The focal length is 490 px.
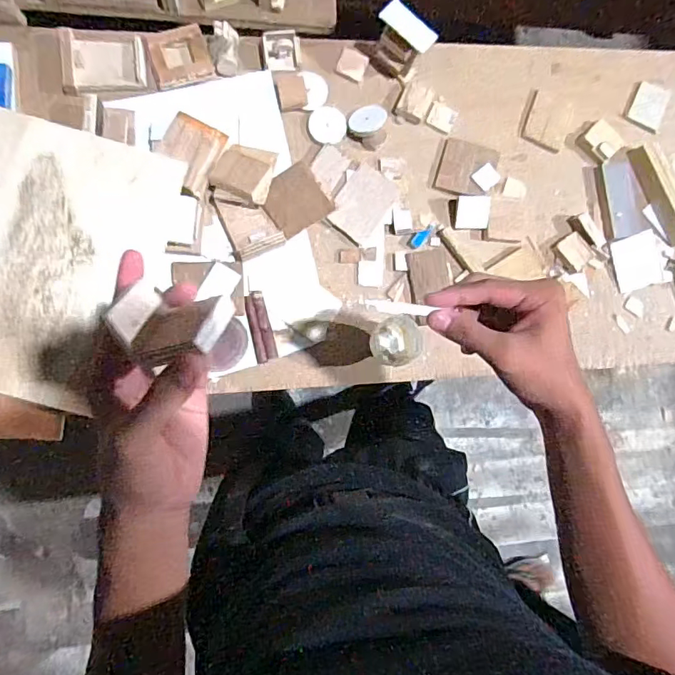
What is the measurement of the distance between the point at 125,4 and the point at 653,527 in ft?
6.402

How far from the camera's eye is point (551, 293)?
0.348 metres

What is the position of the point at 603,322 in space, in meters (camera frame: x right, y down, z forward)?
(0.423, -0.023, 0.773)

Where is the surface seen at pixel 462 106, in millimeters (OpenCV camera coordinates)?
(193, -358, 754)

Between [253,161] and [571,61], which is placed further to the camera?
[571,61]

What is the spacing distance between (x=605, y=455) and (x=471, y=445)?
1177 millimetres

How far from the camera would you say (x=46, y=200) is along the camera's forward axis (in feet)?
2.001

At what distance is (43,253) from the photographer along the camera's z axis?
60.8 cm

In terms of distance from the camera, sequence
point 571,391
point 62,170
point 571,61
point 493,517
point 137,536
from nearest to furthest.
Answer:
point 137,536 < point 571,391 < point 62,170 < point 571,61 < point 493,517

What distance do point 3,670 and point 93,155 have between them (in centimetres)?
150.9

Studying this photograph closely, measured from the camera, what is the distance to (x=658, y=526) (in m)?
1.592

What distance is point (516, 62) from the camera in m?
0.762

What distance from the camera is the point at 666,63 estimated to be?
2.623 ft

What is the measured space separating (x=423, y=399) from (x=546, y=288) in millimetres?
1169

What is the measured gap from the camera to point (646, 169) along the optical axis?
2.522 ft

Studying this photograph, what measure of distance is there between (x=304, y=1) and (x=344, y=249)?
362mm

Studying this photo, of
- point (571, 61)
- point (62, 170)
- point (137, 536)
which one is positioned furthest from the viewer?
point (571, 61)

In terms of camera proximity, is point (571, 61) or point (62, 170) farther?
point (571, 61)

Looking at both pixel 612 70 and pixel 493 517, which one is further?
pixel 493 517

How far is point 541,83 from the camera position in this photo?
2.538 feet

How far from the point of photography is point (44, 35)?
25.66 inches

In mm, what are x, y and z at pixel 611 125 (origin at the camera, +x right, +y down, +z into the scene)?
(440, -340, 782)

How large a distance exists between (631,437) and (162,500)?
167.3 centimetres
